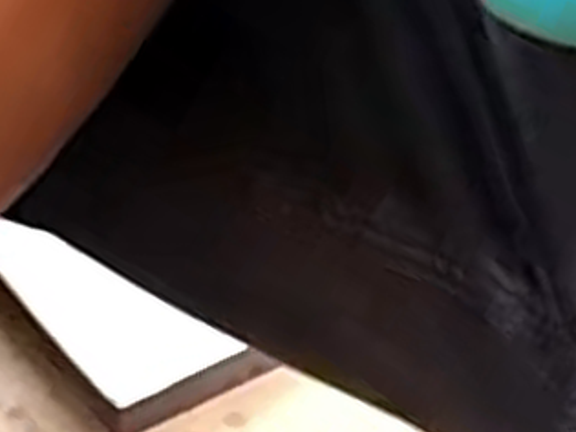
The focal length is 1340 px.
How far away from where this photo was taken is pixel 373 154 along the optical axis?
14.57 inches

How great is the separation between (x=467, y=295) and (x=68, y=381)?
0.47 metres

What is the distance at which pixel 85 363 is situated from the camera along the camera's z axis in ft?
2.34

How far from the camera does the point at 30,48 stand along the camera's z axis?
322mm

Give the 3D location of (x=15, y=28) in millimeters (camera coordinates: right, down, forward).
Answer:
(-65, -45, 317)

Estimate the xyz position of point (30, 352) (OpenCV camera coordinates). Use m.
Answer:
(-0.148, 0.078, 0.761)

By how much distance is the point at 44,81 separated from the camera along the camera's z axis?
329 millimetres

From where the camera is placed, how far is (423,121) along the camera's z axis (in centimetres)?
36.2

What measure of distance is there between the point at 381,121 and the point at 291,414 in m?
0.42

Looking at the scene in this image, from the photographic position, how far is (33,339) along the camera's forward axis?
2.511 feet

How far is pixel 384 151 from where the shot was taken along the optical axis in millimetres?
368

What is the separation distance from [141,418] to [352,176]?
407 mm

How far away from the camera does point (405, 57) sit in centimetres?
36.5

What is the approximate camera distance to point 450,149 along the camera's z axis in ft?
1.17

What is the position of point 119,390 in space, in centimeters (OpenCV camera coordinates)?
(-9.3, 9.6, 73.0)
